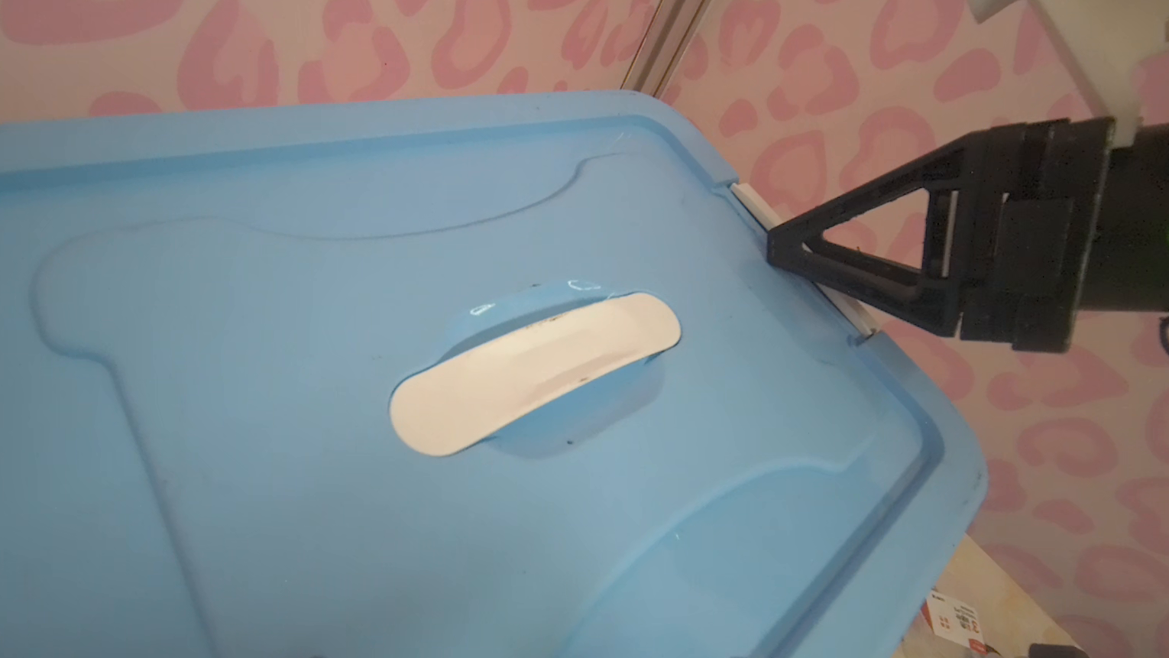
Relative to the blue lid, the white oval handle is on the right in the image.
In this shot, the vertical image direction of the white oval handle with respect to the blue lid is up.
